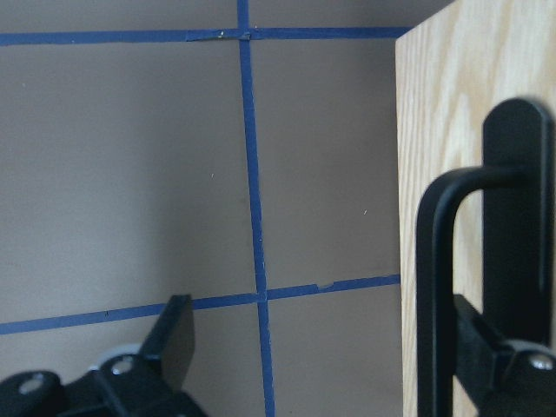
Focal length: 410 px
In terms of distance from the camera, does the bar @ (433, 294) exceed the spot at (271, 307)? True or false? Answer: false
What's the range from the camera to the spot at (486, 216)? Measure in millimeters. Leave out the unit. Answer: 176
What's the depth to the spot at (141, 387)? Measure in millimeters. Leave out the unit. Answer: 91
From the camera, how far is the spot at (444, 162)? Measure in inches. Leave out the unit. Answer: 9.5
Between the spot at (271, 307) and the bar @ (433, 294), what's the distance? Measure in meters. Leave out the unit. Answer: 0.268
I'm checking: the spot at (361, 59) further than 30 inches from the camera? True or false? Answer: false
